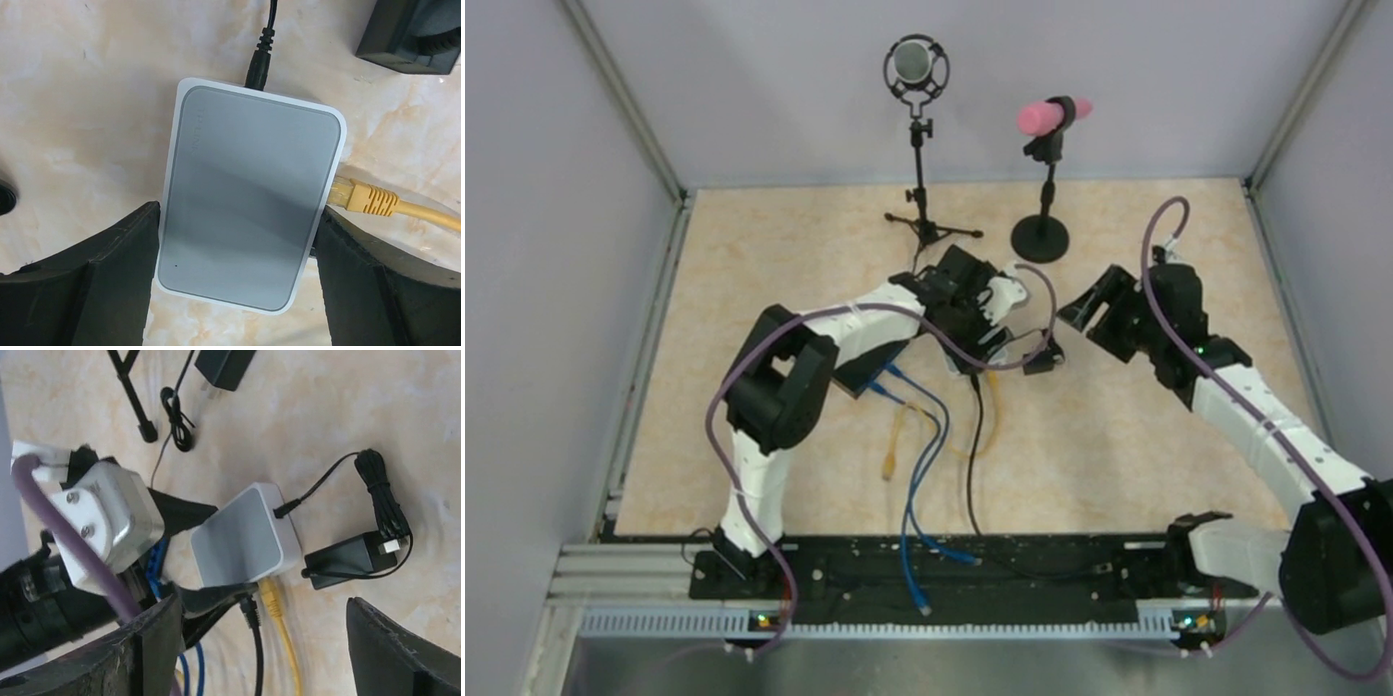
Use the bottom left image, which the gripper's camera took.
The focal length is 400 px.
need width of the switch at (245, 544)
Answer in centimetres. No need to be exact.
7

